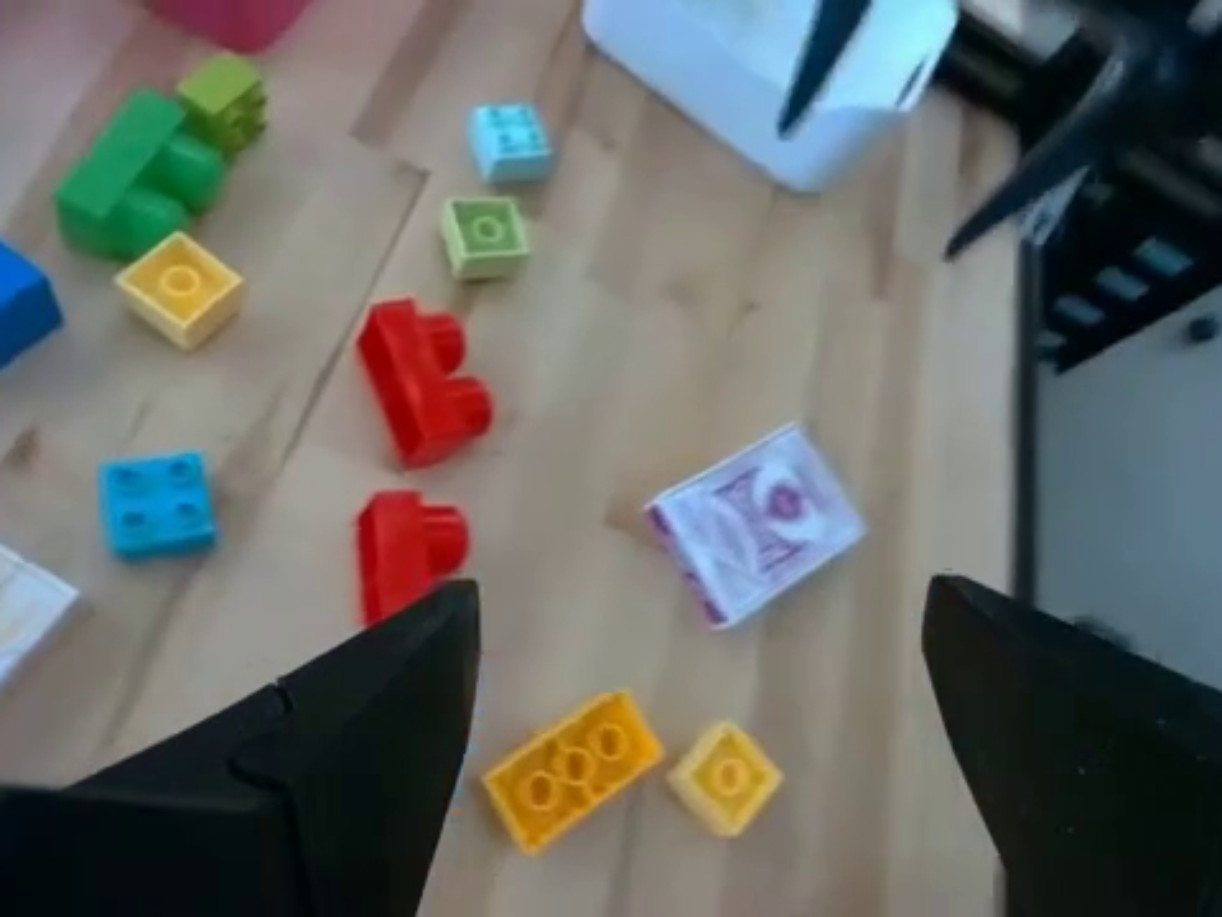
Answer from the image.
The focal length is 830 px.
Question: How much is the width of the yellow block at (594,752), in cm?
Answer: Somewhere near 3.4 cm.

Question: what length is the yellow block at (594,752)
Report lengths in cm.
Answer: It's 6.4 cm long.

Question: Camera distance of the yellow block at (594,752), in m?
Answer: Roughly 0.314 m from the viewpoint.

